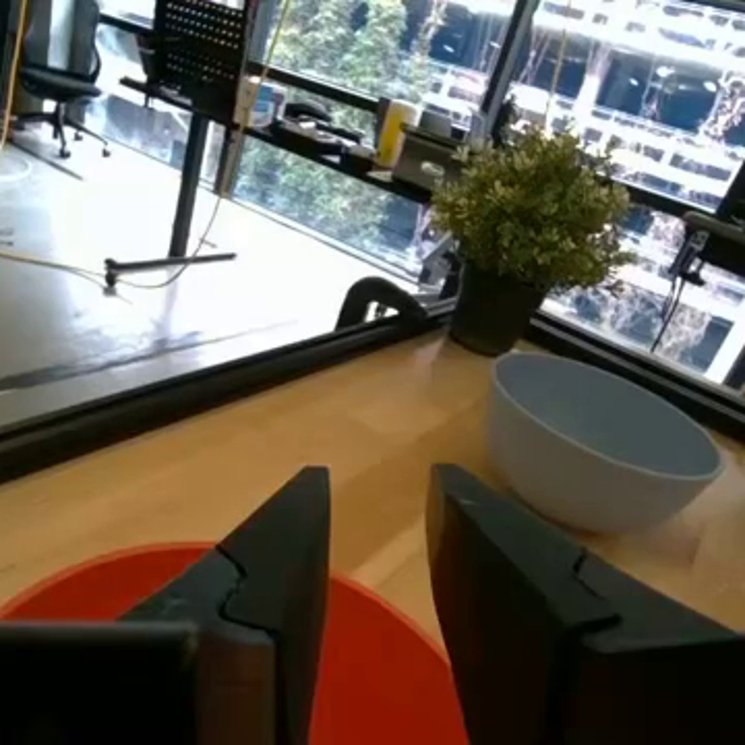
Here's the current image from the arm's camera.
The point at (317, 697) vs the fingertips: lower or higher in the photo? lower
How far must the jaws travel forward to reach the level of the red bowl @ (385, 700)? 0.070 m
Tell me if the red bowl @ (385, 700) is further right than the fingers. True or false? true
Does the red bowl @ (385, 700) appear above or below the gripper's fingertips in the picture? below
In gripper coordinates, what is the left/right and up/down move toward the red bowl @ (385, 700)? 0.011 m right; 0.115 m down
